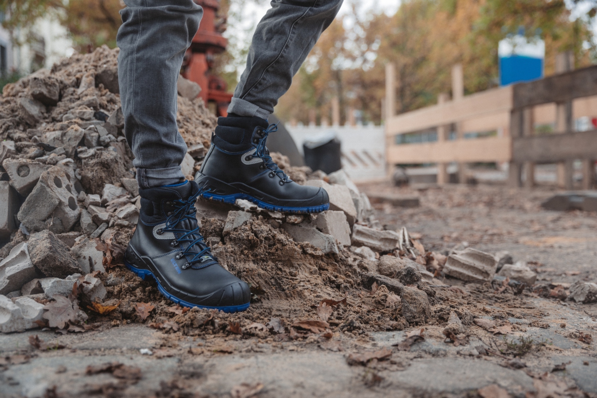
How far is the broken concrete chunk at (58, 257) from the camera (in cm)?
180.8
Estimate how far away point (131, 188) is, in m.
2.36
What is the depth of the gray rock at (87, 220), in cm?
212.7
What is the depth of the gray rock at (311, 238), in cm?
223.4
